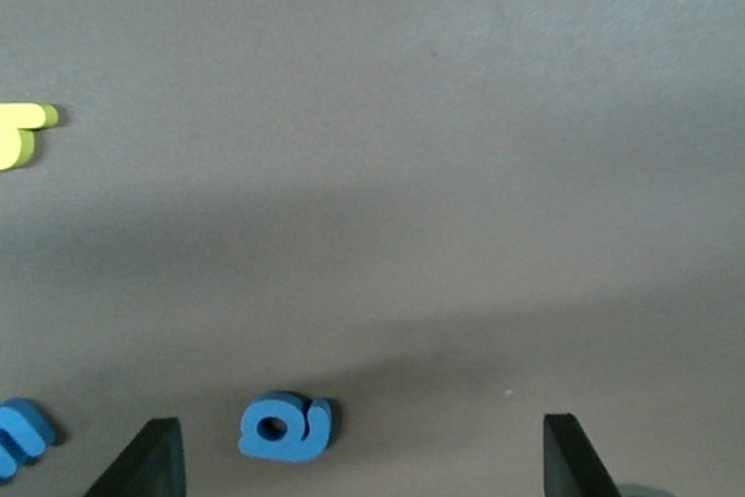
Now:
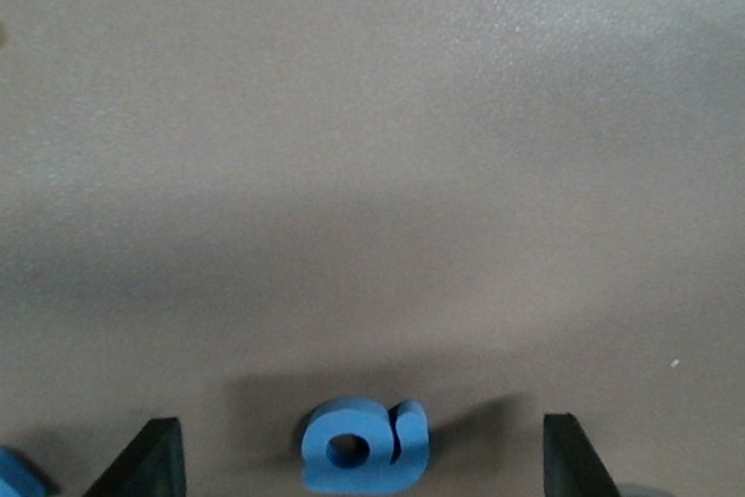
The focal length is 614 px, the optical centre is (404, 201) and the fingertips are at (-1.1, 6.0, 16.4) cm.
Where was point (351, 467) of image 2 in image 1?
[274, 440]
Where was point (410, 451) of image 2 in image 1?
[315, 433]
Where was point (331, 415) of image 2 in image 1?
[263, 402]
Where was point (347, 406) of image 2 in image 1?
[275, 397]
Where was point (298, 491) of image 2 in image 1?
[235, 453]
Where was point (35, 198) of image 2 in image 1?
[77, 214]
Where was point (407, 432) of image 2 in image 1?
[314, 420]
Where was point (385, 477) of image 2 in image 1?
[297, 449]
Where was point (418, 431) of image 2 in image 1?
[323, 420]
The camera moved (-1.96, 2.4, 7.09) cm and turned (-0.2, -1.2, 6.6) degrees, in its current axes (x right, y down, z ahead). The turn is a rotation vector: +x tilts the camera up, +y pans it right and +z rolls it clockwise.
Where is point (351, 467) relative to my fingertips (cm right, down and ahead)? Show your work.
Same point in image 1: (274, 440)
Lens distortion: small
With the camera's turn undone = (274, 440) rotated by (0.2, 1.2, -6.6) degrees = (316, 449)
Disparity in x = 316 - 351 = -35 px
Pixels from centre = 316 - 404 = -88 px
Depth = (focal length * move right - pixels from centre * move ahead) / disparity = (614 * (-1.96) - (-88) * 7.09) / (-35) = (-1203.44 - (-623.92)) / (-35) = -579.52 / (-35) = 16.6 cm
Right of the camera = (x - centre x) * depth / focal length = (351 - 404) * 16.6 / 614 = -1.4 cm
Down from the camera = (y - centre y) * depth / focal length = (467 - 201) * 16.6 / 614 = 7.2 cm
From the fingertips = (right, down, depth) - fingertips = (-1.4, 7.2, 16.6) - (-1.1, 6.0, 16.4) = (-0.3, 1.2, 0.2) cm
Is that point where the fingertips would close? maybe
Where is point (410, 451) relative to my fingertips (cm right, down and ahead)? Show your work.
Same point in image 1: (315, 433)
Lens distortion: small
With the camera's turn undone = (315, 433) rotated by (0.2, 1.2, -6.6) degrees = (355, 438)
Disparity in x = 355 - 410 = -55 px
Pixels from centre = 355 - 404 = -49 px
Depth = (focal length * move right - pixels from centre * move ahead) / disparity = (614 * (-1.96) - (-49) * 7.09) / (-55) = (-1203.44 - (-347.41)) / (-55) = -856.03 / (-55) = 15.6 cm
Right of the camera = (x - centre x) * depth / focal length = (410 - 404) * 15.6 / 614 = 0.2 cm
Down from the camera = (y - centre y) * depth / focal length = (451 - 201) * 15.6 / 614 = 6.4 cm
From the fingertips = (right, down, depth) - fingertips = (0.2, 6.4, 15.6) - (-1.1, 6.0, 16.4) = (1.3, 0.4, -0.8) cm
Is that point where the fingertips would close? yes
